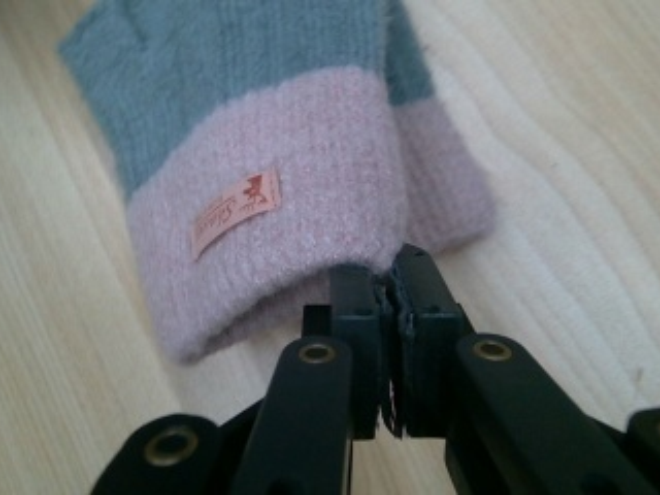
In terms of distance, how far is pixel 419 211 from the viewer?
15.7 centimetres

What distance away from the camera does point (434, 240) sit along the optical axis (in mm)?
155

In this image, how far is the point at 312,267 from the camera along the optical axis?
9.5 cm

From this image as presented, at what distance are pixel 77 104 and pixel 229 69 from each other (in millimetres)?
76

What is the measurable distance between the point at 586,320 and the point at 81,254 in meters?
0.18

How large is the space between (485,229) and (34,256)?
16.6cm

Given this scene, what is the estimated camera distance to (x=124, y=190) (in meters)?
0.17

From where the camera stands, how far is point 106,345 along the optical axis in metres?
0.16

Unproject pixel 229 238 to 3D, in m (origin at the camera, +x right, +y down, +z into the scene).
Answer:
(-0.024, -0.002, 0.110)

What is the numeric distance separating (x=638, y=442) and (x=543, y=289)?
0.11 meters

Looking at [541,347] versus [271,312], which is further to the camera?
[541,347]

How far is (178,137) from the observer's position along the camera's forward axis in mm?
144

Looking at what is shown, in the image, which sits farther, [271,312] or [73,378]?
[73,378]

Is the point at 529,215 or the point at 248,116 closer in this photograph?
the point at 248,116

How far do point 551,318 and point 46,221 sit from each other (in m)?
0.19

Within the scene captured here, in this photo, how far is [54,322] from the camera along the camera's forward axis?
163 millimetres

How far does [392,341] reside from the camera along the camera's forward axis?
3.29 inches

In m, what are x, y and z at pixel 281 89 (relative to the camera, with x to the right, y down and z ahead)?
(-0.014, -0.047, 0.135)

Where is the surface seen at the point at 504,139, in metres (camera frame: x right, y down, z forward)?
(0.064, -0.040, 0.163)

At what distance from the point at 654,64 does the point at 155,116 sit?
18.3cm

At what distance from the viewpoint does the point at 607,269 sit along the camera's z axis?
0.15 metres
